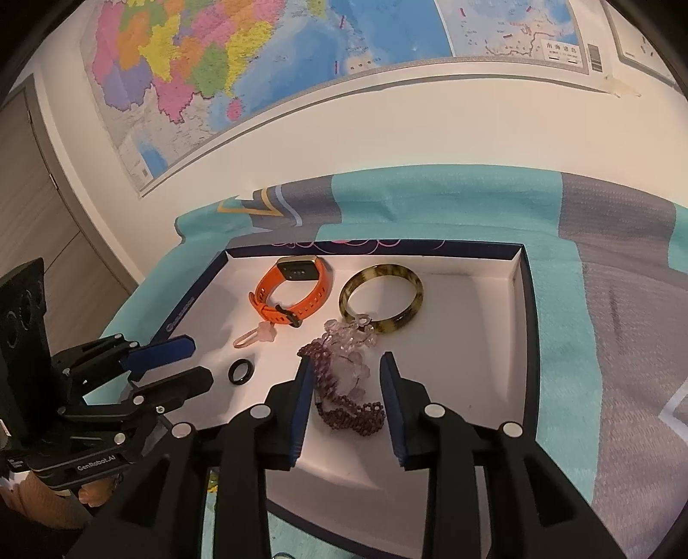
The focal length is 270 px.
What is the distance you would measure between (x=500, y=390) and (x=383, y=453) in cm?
7.2

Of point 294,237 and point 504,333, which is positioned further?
point 294,237

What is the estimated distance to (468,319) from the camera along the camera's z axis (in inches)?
6.20

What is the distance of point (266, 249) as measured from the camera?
25.4cm

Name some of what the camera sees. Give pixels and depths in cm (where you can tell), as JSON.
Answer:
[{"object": "map", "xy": [258, 64]}, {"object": "tray", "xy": [486, 344], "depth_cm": 14.2}]

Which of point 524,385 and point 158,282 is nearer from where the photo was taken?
point 524,385

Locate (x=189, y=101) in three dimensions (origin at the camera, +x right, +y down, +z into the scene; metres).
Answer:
(-0.241, -0.304, 0.269)

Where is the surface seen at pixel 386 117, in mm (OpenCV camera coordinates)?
(42, -184, 221)

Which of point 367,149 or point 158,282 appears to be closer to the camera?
point 367,149

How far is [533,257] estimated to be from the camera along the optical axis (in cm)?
16.7

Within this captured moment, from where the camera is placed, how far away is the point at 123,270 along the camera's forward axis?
3.351ft

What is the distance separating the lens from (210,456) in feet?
0.21

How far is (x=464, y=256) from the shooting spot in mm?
171

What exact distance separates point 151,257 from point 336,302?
1.02 metres

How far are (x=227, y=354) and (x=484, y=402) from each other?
0.640 feet

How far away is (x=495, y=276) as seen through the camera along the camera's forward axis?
16.8 cm

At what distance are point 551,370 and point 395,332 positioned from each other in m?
0.10

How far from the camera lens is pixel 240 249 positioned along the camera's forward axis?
273 millimetres
